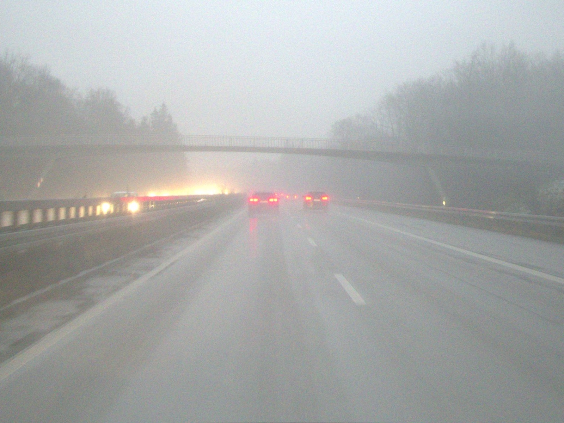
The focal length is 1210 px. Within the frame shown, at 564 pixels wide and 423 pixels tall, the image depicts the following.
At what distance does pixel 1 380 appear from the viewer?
9.72 meters

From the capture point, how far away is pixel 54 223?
78.7 feet

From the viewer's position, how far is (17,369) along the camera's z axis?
10290 mm

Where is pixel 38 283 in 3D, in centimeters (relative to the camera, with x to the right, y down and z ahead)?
(-353, 103, 1755)

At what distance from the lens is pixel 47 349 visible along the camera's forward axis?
11630 millimetres

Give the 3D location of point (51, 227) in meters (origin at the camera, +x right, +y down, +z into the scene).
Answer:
(-4.53, 0.32, 23.83)

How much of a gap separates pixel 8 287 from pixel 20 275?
7.16ft

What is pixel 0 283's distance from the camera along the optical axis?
638 inches

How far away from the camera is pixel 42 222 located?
2259cm

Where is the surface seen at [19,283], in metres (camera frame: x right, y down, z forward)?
(-3.69, 1.01, 17.05)

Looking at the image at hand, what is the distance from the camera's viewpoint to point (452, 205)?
67.0 meters

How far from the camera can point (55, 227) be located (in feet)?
78.7

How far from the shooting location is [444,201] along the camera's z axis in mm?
67118
